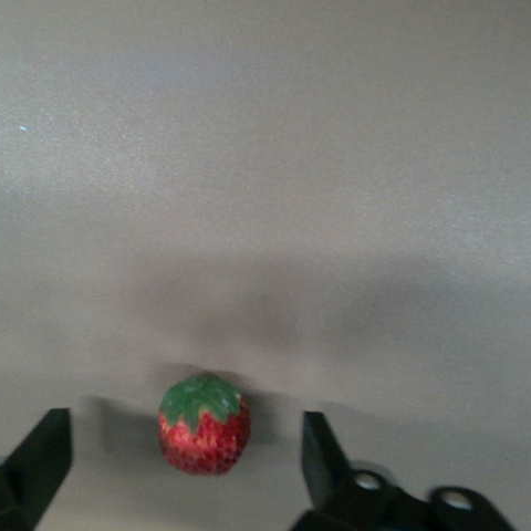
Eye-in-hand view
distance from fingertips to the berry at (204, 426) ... 27 mm.
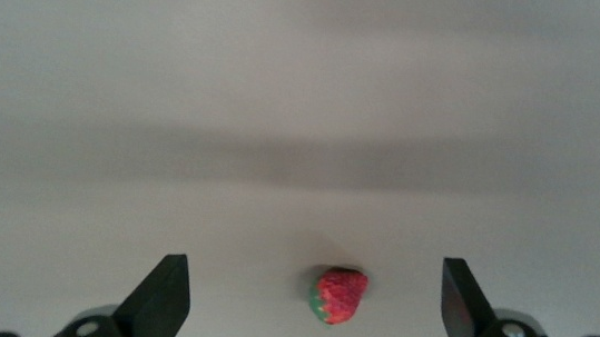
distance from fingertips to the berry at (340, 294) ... 116 mm.
